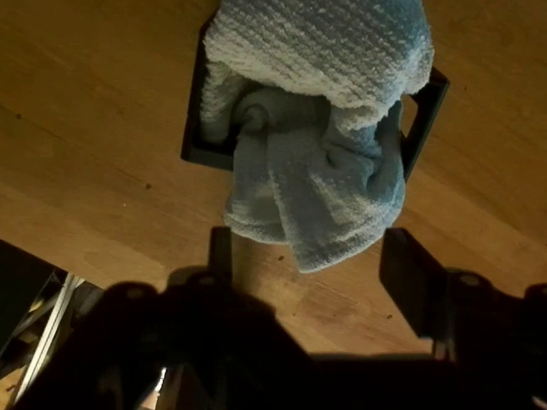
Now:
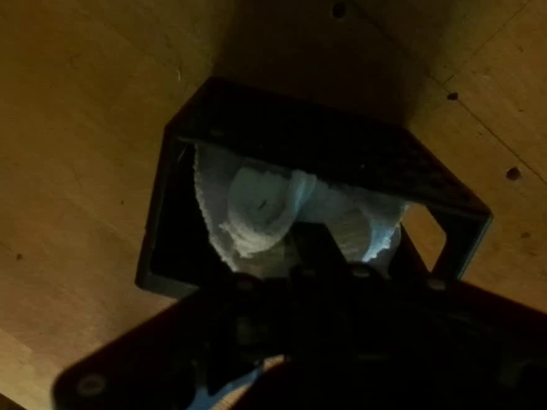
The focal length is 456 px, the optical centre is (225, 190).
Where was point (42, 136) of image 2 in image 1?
[161, 77]
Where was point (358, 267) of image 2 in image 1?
on the gripper
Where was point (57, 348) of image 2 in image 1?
[185, 261]
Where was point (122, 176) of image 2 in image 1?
hidden
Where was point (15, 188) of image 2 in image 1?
[141, 127]
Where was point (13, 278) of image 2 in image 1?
[144, 205]
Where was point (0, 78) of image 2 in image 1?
[123, 31]
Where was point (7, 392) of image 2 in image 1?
hidden
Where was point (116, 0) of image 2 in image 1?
out of view
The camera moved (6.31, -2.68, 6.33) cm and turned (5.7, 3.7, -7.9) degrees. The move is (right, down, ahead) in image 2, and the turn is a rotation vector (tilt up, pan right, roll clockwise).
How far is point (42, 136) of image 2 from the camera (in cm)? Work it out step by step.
Match in image 1: (161, 77)
Lens distortion: small
With the camera's turn undone = (161, 77) rotated by (-5.7, -3.7, 7.9) degrees = (145, 114)
Disparity in x = 145 - 42 = 103 px
Pixels from centre = 145 - 225 = -80 px
Depth = (focal length × move right - pixels from centre × move ahead) / disparity = (456 × 6.31 - (-80) × 6.33) / 103 = (2877.36 - (-506.4)) / 103 = 3383.76 / 103 = 32.9 cm
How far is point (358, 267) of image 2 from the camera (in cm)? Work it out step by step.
Match in image 1: it moves with the camera, so can't triangulate
Estimated depth ≈ 13.0 cm
